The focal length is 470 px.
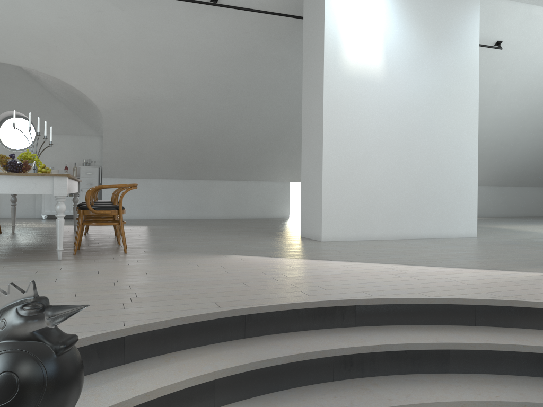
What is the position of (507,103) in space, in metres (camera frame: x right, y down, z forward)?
(5.43, -1.98, 10.83)

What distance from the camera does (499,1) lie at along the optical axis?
8.39 meters

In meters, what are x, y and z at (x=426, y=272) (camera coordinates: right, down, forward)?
(1.30, 0.70, 3.94)

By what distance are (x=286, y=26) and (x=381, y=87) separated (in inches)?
88.4

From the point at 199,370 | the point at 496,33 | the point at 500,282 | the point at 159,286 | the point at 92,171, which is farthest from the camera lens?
the point at 92,171

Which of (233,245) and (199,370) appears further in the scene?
(233,245)

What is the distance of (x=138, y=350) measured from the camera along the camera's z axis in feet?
7.54

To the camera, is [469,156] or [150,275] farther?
[469,156]

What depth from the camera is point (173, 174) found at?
10.5 m

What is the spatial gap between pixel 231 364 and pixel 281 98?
24.6 ft

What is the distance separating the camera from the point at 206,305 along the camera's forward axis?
2713 millimetres

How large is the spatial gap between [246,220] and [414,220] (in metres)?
4.54

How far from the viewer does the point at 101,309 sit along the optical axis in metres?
2.59

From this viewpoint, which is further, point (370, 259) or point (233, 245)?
point (233, 245)

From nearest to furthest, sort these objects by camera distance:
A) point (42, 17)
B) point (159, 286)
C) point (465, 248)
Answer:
point (159, 286) < point (465, 248) < point (42, 17)

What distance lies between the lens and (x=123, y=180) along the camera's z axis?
33.8ft

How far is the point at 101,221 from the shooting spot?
5209 millimetres

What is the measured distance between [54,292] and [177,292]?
2.55 ft

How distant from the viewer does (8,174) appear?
4138 millimetres

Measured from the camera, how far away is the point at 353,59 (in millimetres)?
6487

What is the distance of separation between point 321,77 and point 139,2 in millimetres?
3028

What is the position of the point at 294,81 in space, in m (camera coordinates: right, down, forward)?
(0.43, -2.06, 8.98)

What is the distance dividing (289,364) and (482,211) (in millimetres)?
12911
